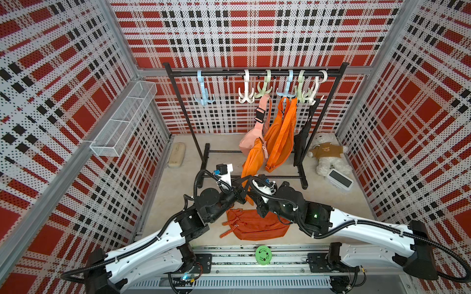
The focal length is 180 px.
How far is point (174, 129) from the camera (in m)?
1.255
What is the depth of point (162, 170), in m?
1.078
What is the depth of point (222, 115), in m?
1.178
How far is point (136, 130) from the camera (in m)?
0.935
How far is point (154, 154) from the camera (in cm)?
111.9
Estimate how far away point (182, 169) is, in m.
1.077
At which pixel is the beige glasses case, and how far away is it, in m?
(177, 153), 1.089 m
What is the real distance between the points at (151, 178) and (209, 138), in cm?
45.3
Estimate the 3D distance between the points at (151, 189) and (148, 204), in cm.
9.8
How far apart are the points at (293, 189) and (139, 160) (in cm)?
83.3
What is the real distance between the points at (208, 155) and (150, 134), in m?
0.363
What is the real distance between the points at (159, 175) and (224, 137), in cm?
48.4
